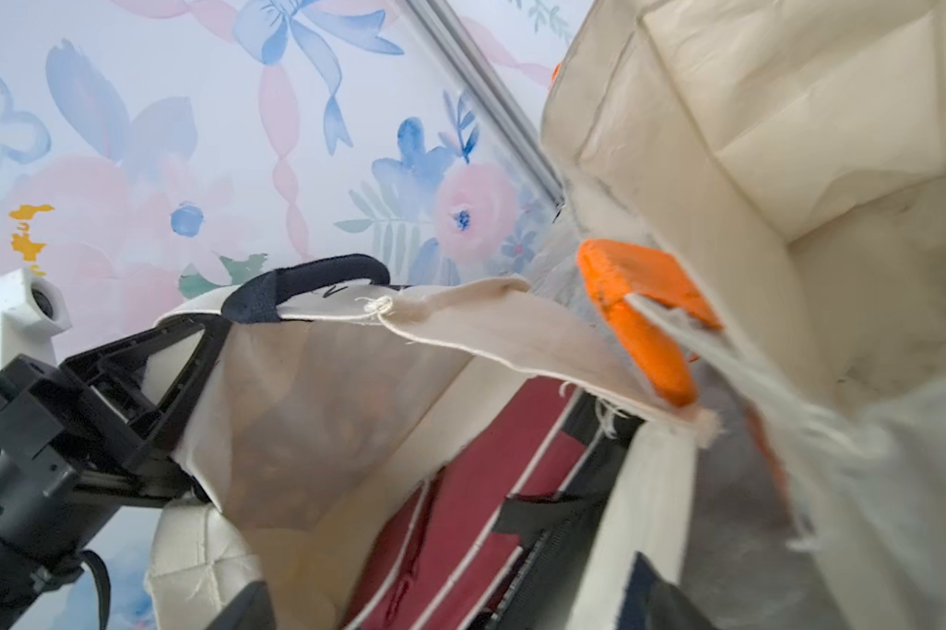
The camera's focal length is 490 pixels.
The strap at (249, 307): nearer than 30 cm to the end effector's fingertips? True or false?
True.
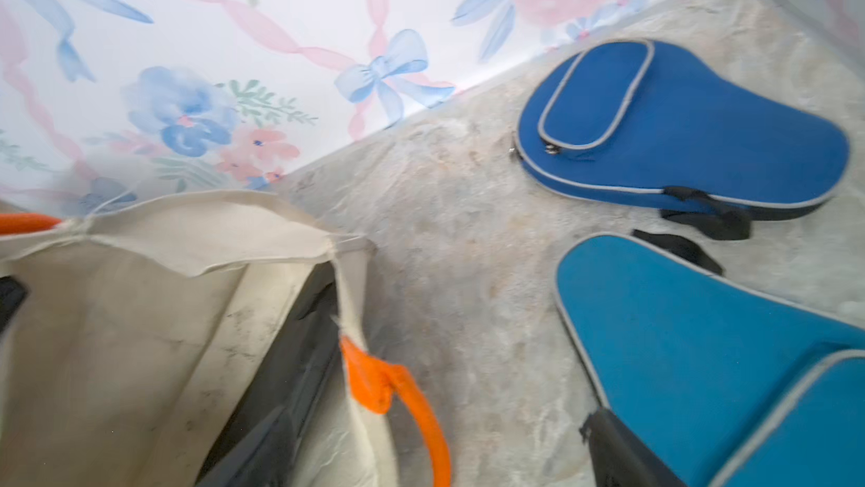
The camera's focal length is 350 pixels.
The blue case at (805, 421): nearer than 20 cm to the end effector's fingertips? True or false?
False.
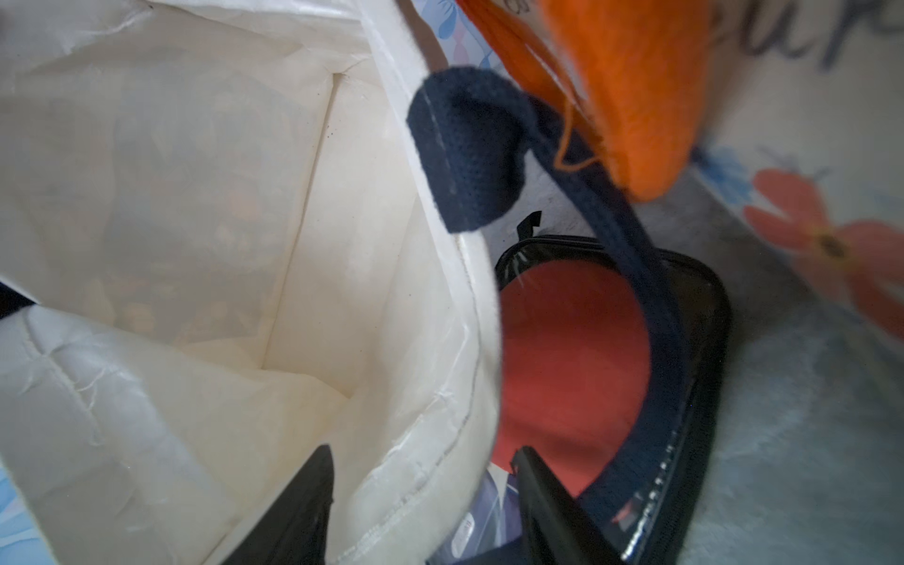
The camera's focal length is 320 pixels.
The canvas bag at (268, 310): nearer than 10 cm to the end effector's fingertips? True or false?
False.
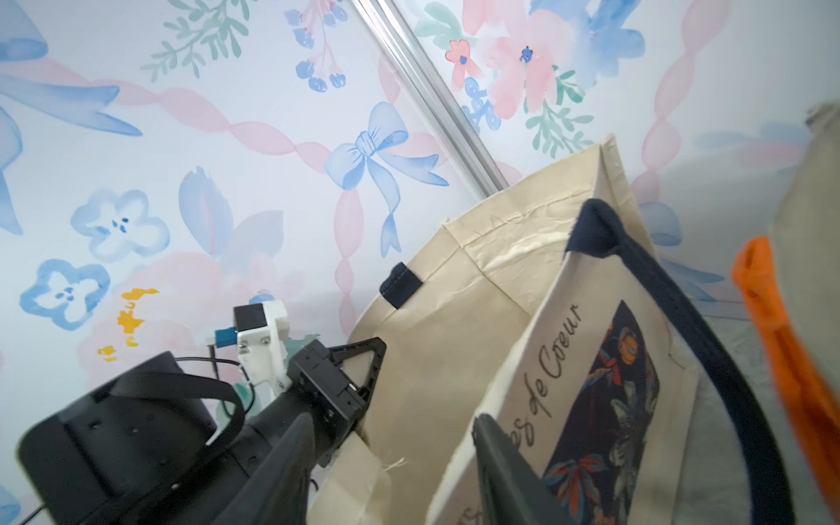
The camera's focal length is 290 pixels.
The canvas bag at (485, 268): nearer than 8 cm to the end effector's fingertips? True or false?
False.
